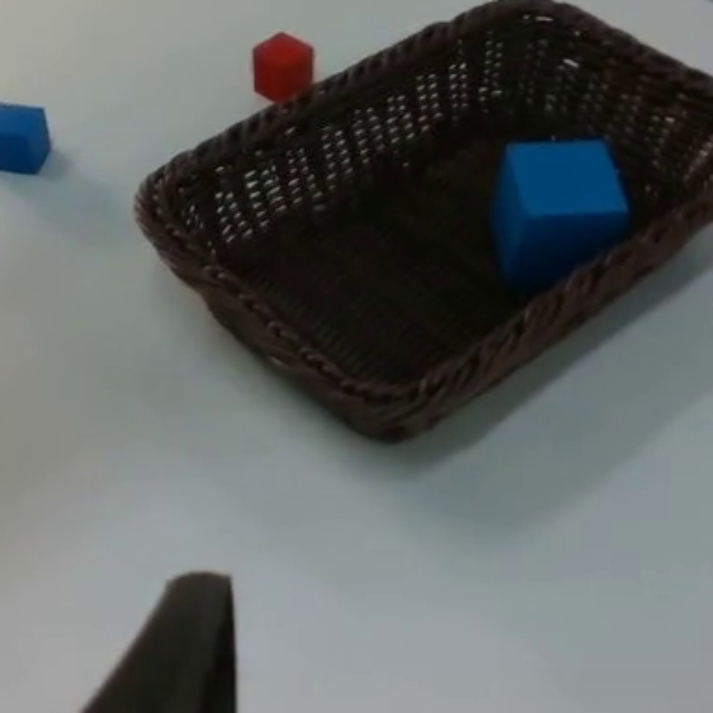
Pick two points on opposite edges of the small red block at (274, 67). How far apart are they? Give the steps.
Real size ~ 3.6 cm
Opposite edges: (253, 67), (312, 67)
Size in pixels = 312 - 253 = 59 px
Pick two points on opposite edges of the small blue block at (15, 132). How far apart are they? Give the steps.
Real size ~ 3.8 cm
Opposite edges: (10, 172), (20, 105)
Size in pixels = sqrt((20 - 10)**2 + (172 - 105)**2) = 68 px
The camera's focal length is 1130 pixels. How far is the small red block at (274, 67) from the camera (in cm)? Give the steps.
Depth = focal length * real size / size in pixels = 1130 * 3.6 / 59 = 68.9 cm
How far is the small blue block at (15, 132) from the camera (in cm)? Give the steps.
Depth = focal length * real size / size in pixels = 1130 * 3.8 / 68 = 63.1 cm
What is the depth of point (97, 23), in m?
0.771
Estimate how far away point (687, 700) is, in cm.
42.7
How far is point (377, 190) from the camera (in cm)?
62.5
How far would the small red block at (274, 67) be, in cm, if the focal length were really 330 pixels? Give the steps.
Depth = focal length * real size / size in pixels = 330 * 3.6 / 59 = 20.1 cm
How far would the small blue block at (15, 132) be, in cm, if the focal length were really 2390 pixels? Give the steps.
Depth = focal length * real size / size in pixels = 2390 * 3.8 / 68 = 133.6 cm
